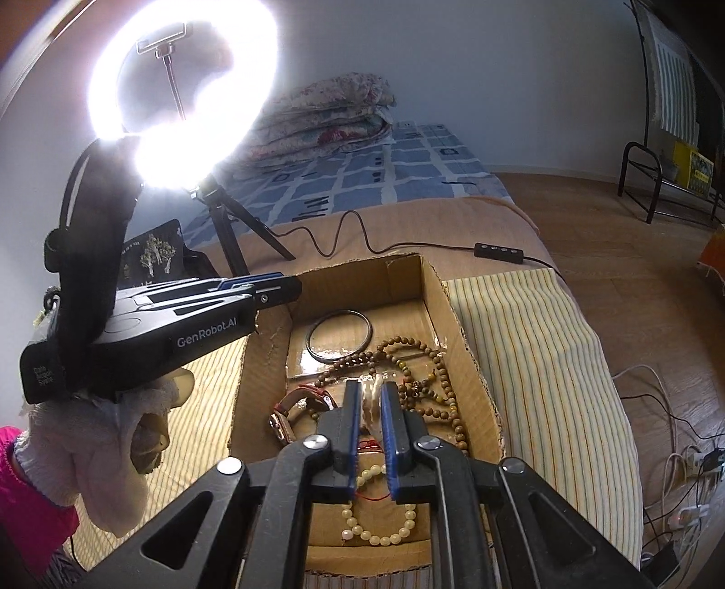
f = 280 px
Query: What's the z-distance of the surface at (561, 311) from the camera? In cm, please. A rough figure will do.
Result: Roughly 25 cm
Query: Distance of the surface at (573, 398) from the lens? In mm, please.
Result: Roughly 192 mm
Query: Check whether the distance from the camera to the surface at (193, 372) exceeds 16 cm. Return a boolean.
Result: True
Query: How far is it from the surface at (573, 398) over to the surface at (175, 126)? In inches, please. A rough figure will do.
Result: Roughly 20 in
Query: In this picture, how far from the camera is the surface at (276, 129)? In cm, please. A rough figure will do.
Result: Roughly 88 cm
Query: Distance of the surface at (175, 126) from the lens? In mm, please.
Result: Roughly 220 mm
